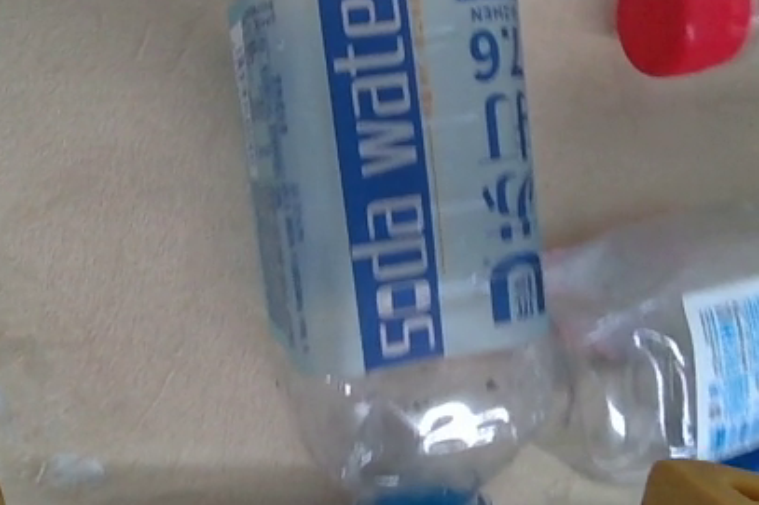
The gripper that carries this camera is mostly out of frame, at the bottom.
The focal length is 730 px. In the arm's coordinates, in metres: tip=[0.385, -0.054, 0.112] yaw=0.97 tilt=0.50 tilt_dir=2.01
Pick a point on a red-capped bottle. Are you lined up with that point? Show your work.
Red-capped bottle: at (683, 8)
Going straight down, the gripper lands at: (216, 358)
Gap right in the image ~ 0.105 m
Gap up in the image ~ 0.087 m
Image right, in the arm's axes = (cos(yaw), sin(yaw)) = (cos(0.97), sin(0.97)) = (0.565, 0.825)
Image up, in the arm's axes = (-sin(yaw), cos(yaw)) = (-0.825, 0.565)
Move = gap right * image right + gap up * image up = 0.105 * (0.565, 0.825) + 0.087 * (-0.825, 0.565) = (-0.012, 0.136) m
Target = tip + move = (0.385, -0.054) + (-0.012, 0.136) = (0.373, 0.082) m
Length of the move = sqrt((-0.012)**2 + 0.136**2) = 0.137 m
Lined up (within 0.02 m)? 0.137 >= 0.02, so no
